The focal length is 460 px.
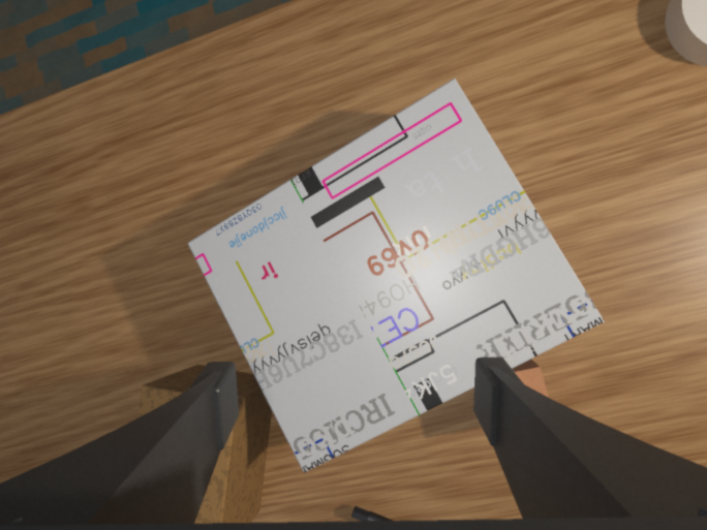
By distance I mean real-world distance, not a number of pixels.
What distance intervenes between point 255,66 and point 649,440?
13.28 inches

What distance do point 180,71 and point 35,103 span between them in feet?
0.395

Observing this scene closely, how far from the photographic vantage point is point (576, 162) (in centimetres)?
27.8

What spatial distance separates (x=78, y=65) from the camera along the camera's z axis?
1413 mm

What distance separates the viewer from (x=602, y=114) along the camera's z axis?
276mm

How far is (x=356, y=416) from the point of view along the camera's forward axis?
9.27 inches

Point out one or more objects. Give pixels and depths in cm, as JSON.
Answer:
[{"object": "box", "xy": [390, 278], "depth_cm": 23.4}]

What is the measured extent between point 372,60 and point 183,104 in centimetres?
13.6

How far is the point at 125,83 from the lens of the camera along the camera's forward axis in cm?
33.4

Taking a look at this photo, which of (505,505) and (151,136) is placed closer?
(505,505)

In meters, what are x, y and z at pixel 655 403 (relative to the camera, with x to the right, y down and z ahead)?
(0.173, 0.079, 0.268)

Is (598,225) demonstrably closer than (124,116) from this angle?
Yes

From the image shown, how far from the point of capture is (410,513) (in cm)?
29.1

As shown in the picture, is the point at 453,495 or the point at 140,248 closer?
the point at 453,495

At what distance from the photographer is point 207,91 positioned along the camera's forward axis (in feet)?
1.057

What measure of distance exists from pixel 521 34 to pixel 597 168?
0.095 m

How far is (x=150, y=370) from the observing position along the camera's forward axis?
32.5cm

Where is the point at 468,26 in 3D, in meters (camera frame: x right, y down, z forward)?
(0.072, -0.150, 0.291)
